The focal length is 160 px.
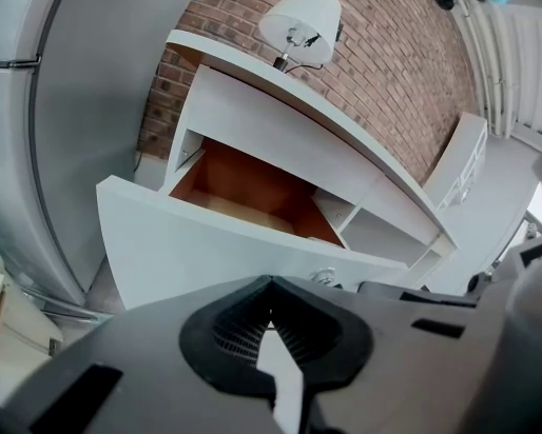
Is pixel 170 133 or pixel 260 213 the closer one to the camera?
pixel 260 213

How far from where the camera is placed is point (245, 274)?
4.21 inches

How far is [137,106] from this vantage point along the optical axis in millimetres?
398

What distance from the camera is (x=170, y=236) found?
84mm

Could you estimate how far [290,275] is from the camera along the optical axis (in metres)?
0.115

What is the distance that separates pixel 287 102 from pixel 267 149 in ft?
0.209

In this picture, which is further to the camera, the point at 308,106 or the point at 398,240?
the point at 398,240

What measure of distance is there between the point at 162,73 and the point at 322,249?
830 mm

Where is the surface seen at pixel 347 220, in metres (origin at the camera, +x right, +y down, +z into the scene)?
(0.150, 0.010, 0.299)

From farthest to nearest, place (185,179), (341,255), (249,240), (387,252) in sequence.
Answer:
(387,252) > (185,179) > (341,255) > (249,240)

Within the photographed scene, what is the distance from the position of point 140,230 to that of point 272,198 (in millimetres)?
320

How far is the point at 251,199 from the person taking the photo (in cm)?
37.6

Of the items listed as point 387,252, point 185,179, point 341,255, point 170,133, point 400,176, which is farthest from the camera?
point 387,252

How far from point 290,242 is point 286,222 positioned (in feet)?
1.041

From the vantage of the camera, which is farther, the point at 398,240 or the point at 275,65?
the point at 398,240

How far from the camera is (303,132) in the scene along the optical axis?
0.615 ft

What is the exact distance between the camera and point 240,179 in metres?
0.343

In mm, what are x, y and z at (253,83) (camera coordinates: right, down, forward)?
(-19, -142, 136)

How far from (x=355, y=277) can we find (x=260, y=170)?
275 mm

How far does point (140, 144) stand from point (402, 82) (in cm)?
154.8

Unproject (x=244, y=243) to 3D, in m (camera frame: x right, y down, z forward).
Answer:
(-0.016, 0.017, 0.098)

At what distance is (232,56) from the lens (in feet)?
0.287

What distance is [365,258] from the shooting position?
13.6 cm
